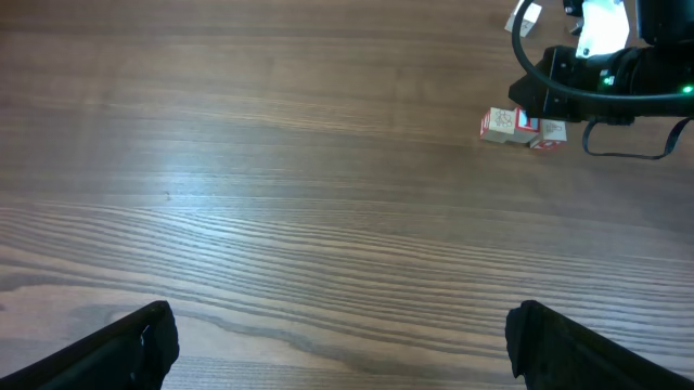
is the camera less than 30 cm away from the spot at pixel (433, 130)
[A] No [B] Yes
[A]
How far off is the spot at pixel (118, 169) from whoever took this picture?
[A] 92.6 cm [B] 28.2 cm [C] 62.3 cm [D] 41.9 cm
[D]
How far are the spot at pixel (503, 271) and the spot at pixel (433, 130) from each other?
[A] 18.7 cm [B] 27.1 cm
[A]
